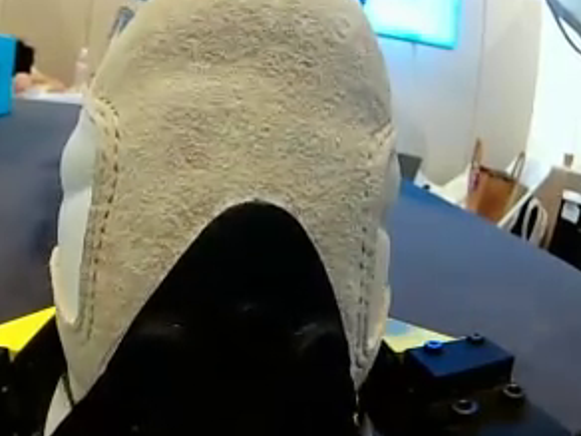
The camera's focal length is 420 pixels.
Looking at this photo, what's the depth of the point at (349, 255)?
Options: 20 mm | 51 mm | 82 mm | 32 mm
Answer: 82 mm
Looking at this photo, what's the depth of the point at (317, 317)?
Options: 13 mm | 23 mm | 41 mm | 73 mm
Answer: 73 mm
Looking at this photo, what's the depth of the point at (353, 291)?
Options: 83 mm | 171 mm
Answer: 83 mm
Looking at this photo, what's the depth of the point at (365, 311)?
Options: 190 mm | 39 mm | 416 mm | 86 mm
Answer: 86 mm
Looking at this photo, what's the depth of the point at (508, 18)?
Options: 2307 mm | 1116 mm
Answer: 2307 mm
